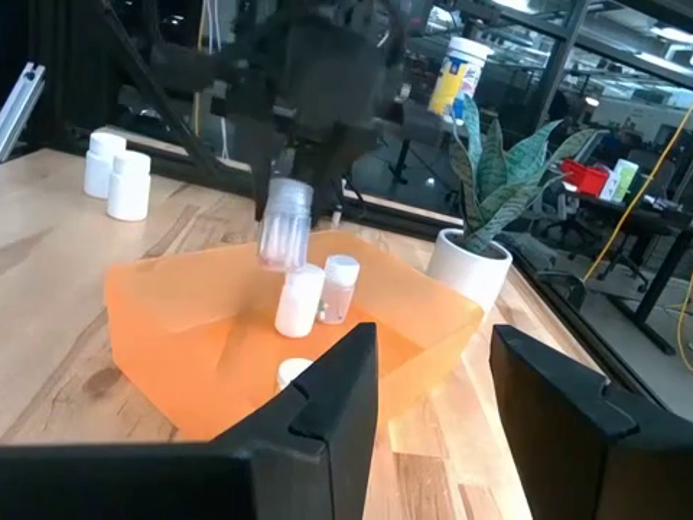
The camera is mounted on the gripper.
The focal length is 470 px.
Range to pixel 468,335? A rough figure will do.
40cm
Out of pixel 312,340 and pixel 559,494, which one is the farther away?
Pixel 312,340
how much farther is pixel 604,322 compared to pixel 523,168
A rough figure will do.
233cm
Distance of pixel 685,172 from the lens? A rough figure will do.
317cm
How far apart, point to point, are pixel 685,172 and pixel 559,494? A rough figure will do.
402cm
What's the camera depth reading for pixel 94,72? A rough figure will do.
70cm
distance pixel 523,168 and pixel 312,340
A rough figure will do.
31cm
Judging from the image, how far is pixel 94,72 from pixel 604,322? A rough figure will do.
303cm
